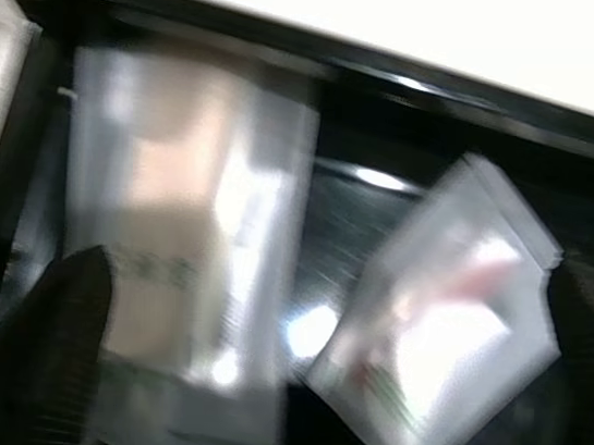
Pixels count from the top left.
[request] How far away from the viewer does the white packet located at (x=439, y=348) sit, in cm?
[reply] That's 22 centimetres.
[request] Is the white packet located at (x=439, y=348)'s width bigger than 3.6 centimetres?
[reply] yep
